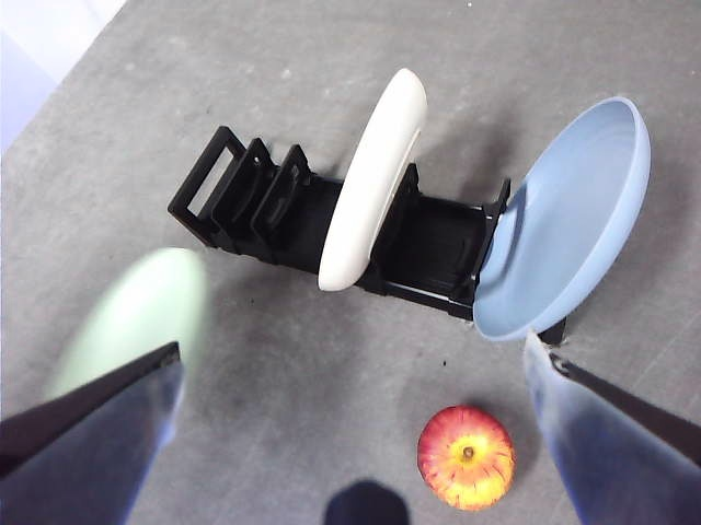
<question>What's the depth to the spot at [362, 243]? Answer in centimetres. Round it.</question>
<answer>36 cm.</answer>
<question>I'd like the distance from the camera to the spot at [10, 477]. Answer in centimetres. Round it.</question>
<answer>7 cm.</answer>
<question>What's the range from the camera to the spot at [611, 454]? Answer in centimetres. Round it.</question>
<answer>10 cm.</answer>
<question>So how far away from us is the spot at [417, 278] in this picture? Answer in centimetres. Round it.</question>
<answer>48 cm.</answer>
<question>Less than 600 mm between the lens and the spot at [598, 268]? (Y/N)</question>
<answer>Y.</answer>
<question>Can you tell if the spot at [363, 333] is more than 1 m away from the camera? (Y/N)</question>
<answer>N.</answer>
